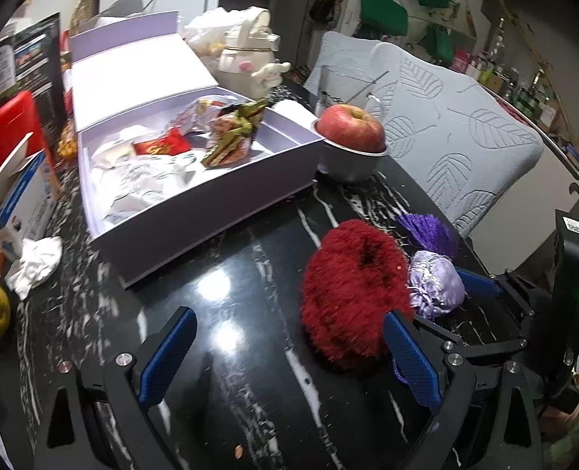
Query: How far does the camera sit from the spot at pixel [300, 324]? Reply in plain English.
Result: Roughly 6.3 inches from the viewpoint.
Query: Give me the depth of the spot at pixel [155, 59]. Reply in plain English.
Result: About 10.6 inches.
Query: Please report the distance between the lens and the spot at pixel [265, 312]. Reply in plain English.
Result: 6.4 inches, roughly.
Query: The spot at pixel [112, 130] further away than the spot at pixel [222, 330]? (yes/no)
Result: Yes.
